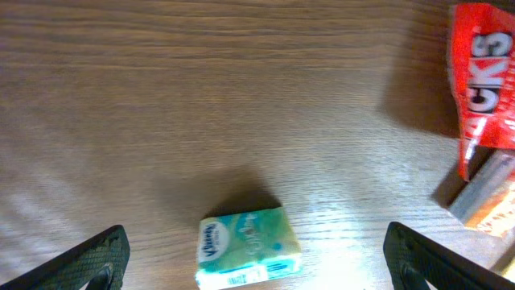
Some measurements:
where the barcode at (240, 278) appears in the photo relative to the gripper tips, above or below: Below
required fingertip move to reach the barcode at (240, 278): Left by 1 cm, down by 9 cm and forward by 5 cm
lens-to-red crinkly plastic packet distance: 17 cm
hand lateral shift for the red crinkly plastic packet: Right by 15 cm
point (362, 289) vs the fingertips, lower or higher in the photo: Lower
